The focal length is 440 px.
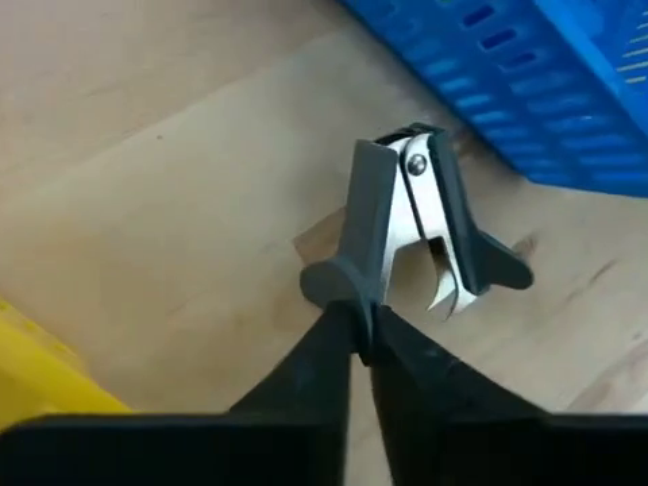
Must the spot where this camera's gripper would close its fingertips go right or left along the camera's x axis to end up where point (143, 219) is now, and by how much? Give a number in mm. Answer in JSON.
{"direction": "left", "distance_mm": 67}

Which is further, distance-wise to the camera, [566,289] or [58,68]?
[566,289]

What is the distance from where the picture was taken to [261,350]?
6.04 inches

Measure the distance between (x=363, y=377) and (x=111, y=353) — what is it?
88mm

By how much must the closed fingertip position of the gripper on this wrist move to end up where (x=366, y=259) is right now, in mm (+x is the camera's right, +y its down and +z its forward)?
(2, -16, 7)

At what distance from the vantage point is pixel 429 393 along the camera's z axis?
64 mm

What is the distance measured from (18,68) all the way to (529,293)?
208 millimetres

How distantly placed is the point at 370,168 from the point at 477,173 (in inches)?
3.12

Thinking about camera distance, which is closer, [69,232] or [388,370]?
[388,370]

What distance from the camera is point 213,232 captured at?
14.8 centimetres

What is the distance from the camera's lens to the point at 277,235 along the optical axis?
6.11 inches

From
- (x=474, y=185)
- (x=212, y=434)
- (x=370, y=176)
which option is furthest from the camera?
(x=474, y=185)

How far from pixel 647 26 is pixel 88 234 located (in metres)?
0.230

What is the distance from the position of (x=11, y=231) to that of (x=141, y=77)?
0.061 m

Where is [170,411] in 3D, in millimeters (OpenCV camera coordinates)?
(-50, 55, 141)

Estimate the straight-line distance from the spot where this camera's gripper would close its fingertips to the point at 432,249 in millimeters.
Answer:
43

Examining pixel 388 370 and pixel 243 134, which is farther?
pixel 243 134

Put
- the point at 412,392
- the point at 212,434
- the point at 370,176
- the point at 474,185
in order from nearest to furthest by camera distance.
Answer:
1. the point at 212,434
2. the point at 412,392
3. the point at 370,176
4. the point at 474,185

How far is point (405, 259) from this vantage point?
6.63 inches

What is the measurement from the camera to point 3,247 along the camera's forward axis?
12.6 centimetres

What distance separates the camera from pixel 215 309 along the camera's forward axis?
14.8cm

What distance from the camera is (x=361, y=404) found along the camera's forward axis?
16.3 cm

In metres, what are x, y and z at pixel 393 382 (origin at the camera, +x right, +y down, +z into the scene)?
(0.013, 0.025, 0.079)

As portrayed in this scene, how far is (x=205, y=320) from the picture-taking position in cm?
14.7

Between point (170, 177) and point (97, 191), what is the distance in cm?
2.2

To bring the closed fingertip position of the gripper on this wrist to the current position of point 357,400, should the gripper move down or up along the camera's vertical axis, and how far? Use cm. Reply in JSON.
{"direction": "down", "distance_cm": 3.9}

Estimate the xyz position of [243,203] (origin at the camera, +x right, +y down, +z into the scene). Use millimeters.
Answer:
(-28, -14, 151)
